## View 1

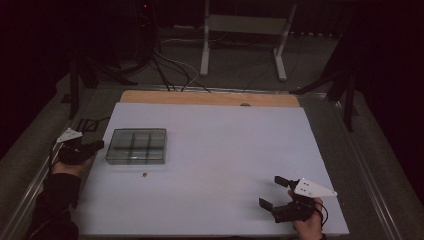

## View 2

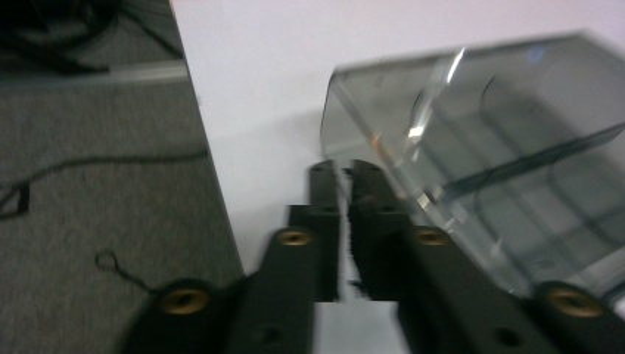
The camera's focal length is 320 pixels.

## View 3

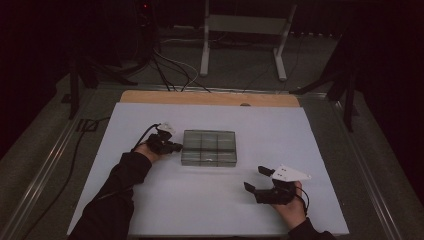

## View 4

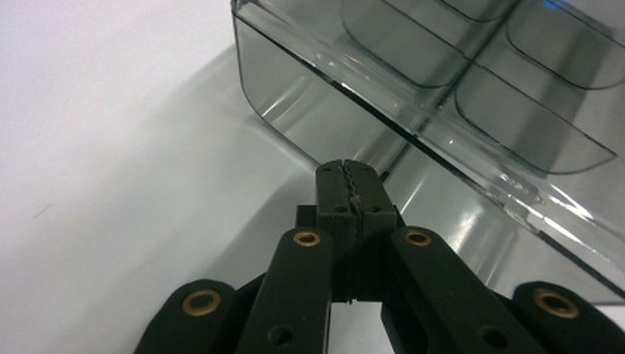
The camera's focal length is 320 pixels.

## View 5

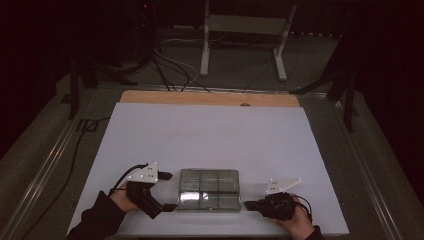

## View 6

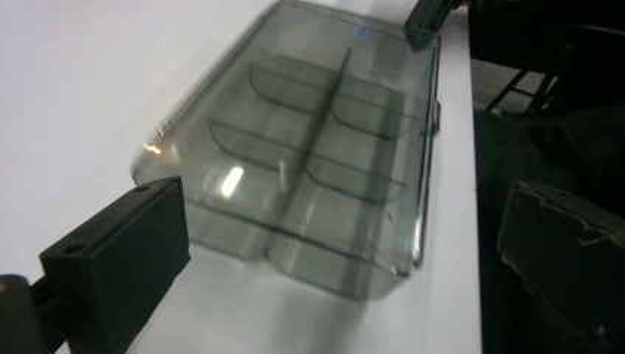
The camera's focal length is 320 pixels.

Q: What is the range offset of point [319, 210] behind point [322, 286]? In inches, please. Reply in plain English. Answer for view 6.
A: How much farther point [319, 210] is than point [322, 286] from the camera: 1 inch.
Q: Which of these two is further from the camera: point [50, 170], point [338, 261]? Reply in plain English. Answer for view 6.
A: Of the two, point [50, 170] and point [338, 261], the farther is point [50, 170].
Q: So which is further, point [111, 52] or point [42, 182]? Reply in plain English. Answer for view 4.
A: Of point [111, 52] and point [42, 182], the more distant from the viewpoint is point [111, 52].
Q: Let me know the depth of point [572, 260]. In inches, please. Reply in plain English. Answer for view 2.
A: The estimated depth of point [572, 260] from the camera is 6 inches.
